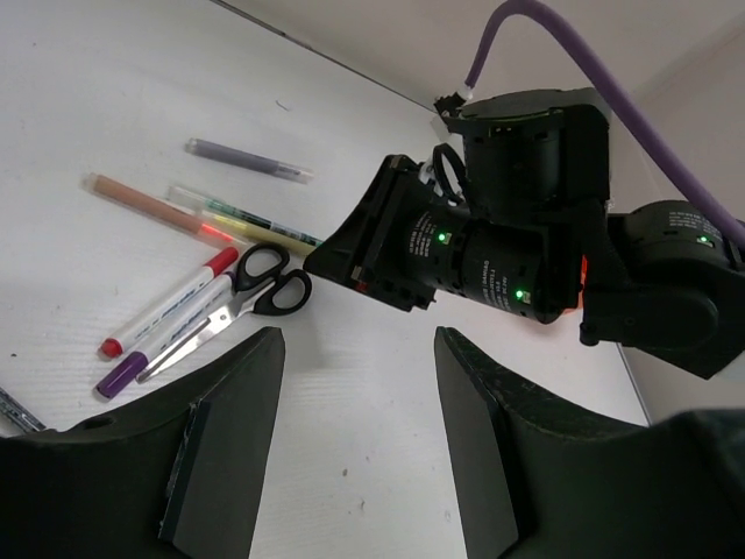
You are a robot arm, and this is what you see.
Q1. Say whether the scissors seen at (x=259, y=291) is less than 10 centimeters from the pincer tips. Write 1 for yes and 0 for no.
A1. 0

